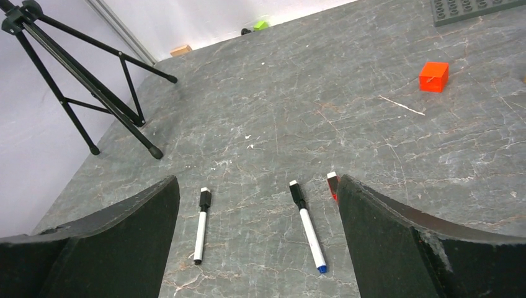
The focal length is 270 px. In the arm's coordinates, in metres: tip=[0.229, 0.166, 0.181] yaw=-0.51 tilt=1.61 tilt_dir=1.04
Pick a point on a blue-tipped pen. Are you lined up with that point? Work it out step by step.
Blue-tipped pen: pixel (306, 226)
Spot straight below the gripper: (337, 269)
Offset right in the picture ≈ -0.024 m
Offset up in the picture ≈ 0.046 m
Picture right, in the arm's axes = (cos(yaw), sin(yaw)) = (cos(-0.51), sin(-0.51)) = (0.873, -0.488)
Picture up, in the arm's axes = (-sin(yaw), cos(yaw)) = (0.488, 0.873)
Move = offset right * picture right + offset up * picture up = -0.024 * (0.873, -0.488) + 0.046 * (0.488, 0.873) = (0.001, 0.052) m
Goal = tip + move = (0.229, 0.166) + (0.001, 0.052) = (0.230, 0.218) m
Distance to move = sqrt(0.001^2 + 0.052^2) = 0.052 m
Lined up (within 0.02 m)? 0.052 >= 0.02, so no
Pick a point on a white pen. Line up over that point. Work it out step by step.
White pen: pixel (201, 229)
Spot straight below the gripper: (337, 269)
Offset right in the picture ≈ -0.171 m
Offset up in the picture ≈ 0.074 m
Picture right, in the arm's axes = (cos(yaw), sin(yaw)) = (cos(-0.51), sin(-0.51)) = (0.873, -0.488)
Picture up, in the arm's axes = (-sin(yaw), cos(yaw)) = (0.488, 0.873)
Move = offset right * picture right + offset up * picture up = -0.171 * (0.873, -0.488) + 0.074 * (0.488, 0.873) = (-0.113, 0.148) m
Goal = tip + move = (0.229, 0.166) + (-0.113, 0.148) = (0.116, 0.314) m
Distance to move = sqrt((-0.113)^2 + 0.148^2) = 0.186 m
Lined up to begin with (within 0.02 m)? 0.186 >= 0.02, so no
